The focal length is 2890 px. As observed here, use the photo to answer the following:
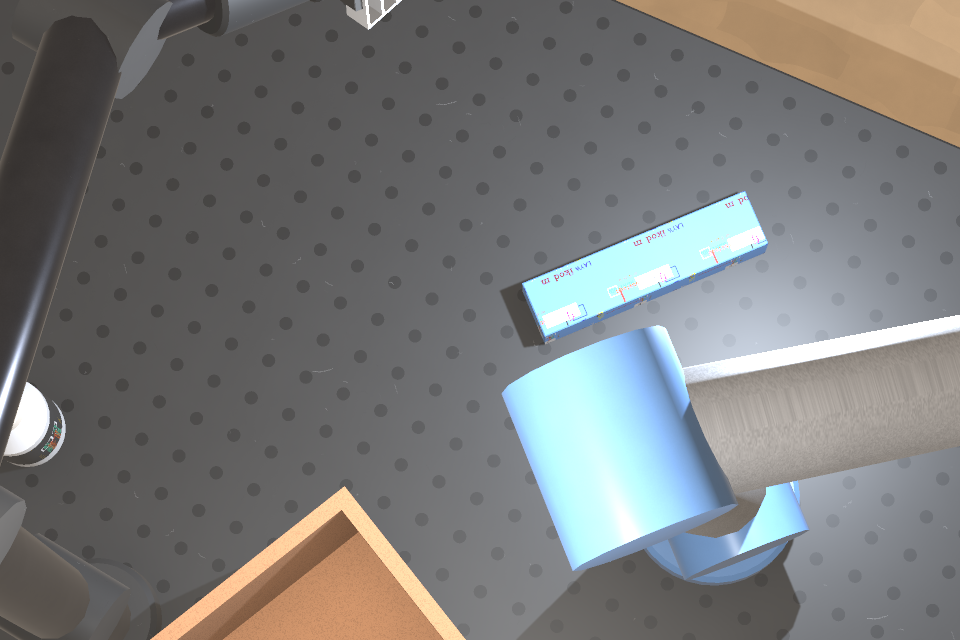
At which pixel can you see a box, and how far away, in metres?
(645,267), 2.127 metres

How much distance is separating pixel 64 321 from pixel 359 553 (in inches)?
11.19

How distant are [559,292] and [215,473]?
0.290 meters

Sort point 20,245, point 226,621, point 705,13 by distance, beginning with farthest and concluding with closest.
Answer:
1. point 705,13
2. point 226,621
3. point 20,245

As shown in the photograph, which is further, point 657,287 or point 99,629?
point 657,287

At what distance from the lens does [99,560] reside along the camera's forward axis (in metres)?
2.108

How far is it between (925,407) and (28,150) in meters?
0.524

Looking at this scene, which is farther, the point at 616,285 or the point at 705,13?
the point at 705,13

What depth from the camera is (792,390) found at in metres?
1.548

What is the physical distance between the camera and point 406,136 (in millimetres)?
2187

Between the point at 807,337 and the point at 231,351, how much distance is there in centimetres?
43.1

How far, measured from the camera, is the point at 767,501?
6.547 feet

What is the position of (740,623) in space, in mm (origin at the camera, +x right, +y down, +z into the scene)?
(191, 223, 2120)

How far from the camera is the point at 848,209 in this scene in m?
2.168

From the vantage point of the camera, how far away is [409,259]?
2171 mm

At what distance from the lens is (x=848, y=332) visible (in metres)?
2.153

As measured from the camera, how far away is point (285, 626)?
2126mm

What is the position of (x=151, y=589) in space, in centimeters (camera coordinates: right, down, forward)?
(-24.1, 19.7, 211.5)
